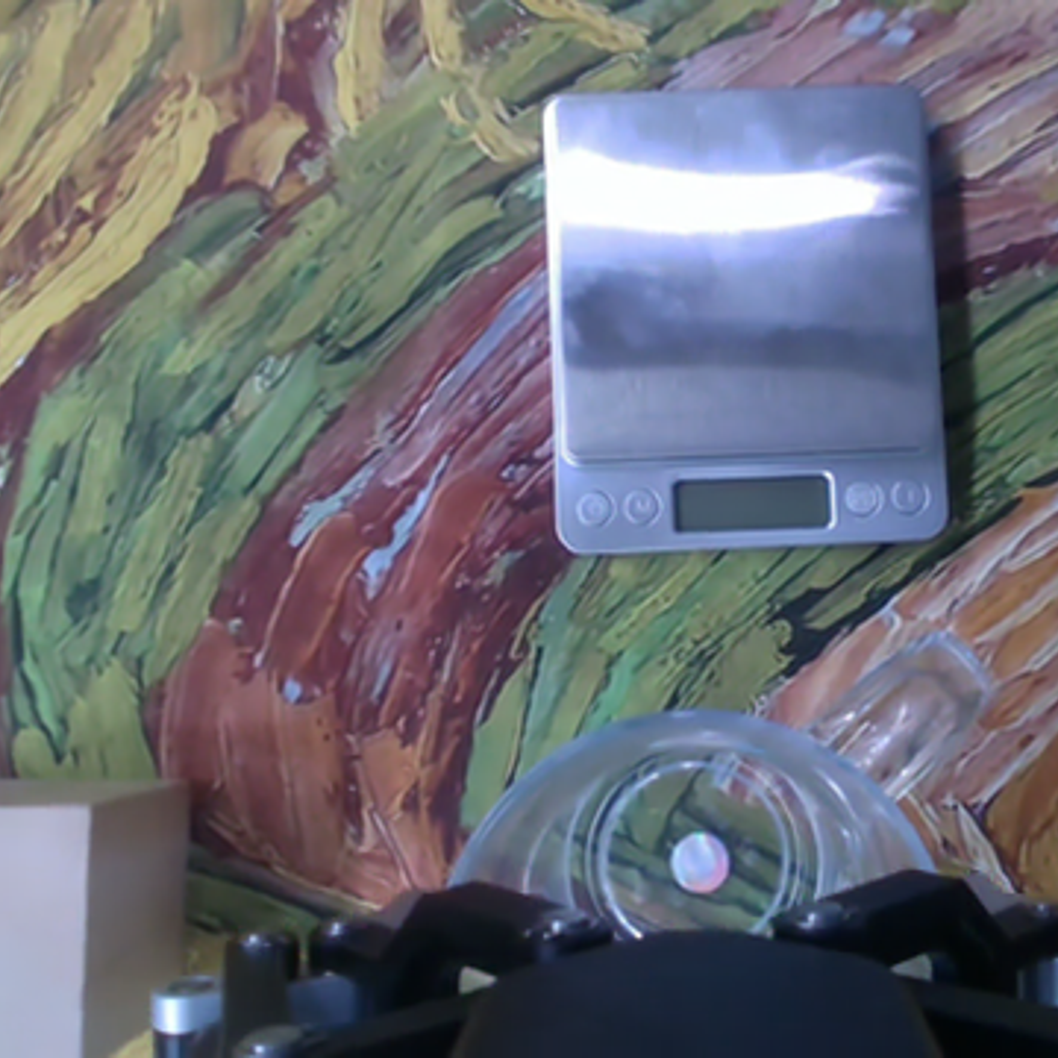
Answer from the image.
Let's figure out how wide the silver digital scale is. To fit around the silver digital scale, the fingers should spread 4.1 inches.
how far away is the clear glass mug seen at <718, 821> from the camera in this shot The estimated depth of the clear glass mug seen at <718, 821> from the camera is 13.8 inches.
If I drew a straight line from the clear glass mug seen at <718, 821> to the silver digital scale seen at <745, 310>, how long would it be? In the real scene, the clear glass mug seen at <718, 821> and the silver digital scale seen at <745, 310> are separated by 5.4 inches, point to point.
